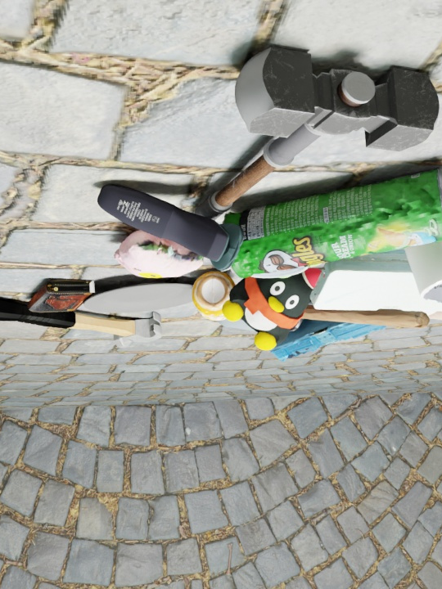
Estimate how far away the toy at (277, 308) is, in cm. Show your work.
Endpoints: (222, 305), (309, 305)
Actual span ≈ 11.3 cm
Span in the image = 309 - 222 = 87 px
Focal length ≈ 750 px
Distance from the camera = focal length · actual span / span in the image = 750 · 11.3 / 87 = 97.4 cm
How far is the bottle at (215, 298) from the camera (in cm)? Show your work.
Endpoints: (213, 270), (213, 320)
Actual span ≈ 7.1 cm
Span in the image = 320 - 270 = 50 px
Distance from the camera = focal length · actual span / span in the image = 750 · 7.1 / 50 = 106.5 cm
